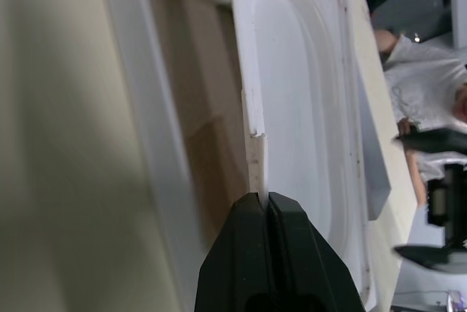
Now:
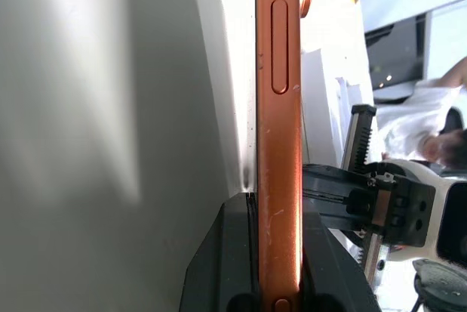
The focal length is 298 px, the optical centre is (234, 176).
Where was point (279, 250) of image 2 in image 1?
moved
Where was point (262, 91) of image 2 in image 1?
moved
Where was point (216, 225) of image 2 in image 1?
on the gripper
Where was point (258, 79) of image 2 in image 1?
moved
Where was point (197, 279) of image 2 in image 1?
on the gripper
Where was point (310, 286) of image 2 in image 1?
on the gripper
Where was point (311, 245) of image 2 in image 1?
on the gripper
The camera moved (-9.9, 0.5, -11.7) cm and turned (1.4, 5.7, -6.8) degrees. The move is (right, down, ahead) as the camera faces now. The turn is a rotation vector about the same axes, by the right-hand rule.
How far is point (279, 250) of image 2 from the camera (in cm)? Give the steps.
Same point in image 1: it moved, so can't triangulate
Estimated depth ≈ 6.0 cm
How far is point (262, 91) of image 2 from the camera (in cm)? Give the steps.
Same point in image 1: it moved, so can't triangulate
Estimated depth ≈ 6.3 cm
